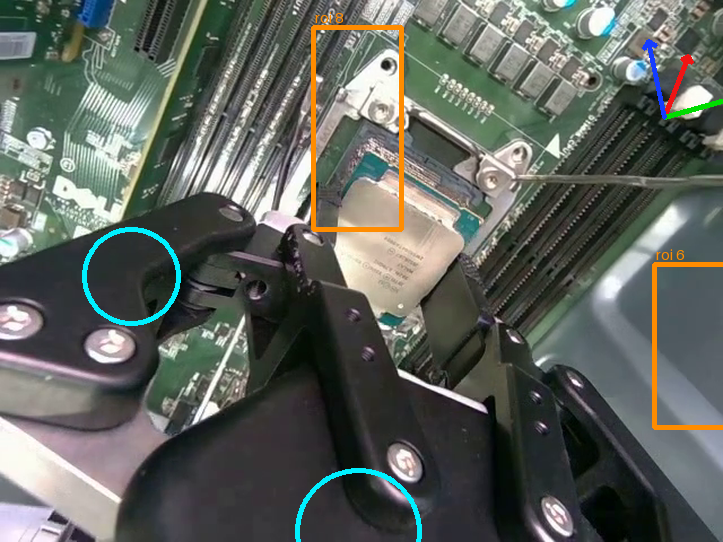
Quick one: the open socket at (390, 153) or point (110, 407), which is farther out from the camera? the open socket at (390, 153)
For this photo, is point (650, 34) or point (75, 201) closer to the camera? point (650, 34)
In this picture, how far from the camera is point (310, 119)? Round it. 16cm
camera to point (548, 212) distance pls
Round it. 17cm
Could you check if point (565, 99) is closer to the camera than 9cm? no
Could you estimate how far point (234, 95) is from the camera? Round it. 15cm
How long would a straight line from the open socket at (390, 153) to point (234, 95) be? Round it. 6cm
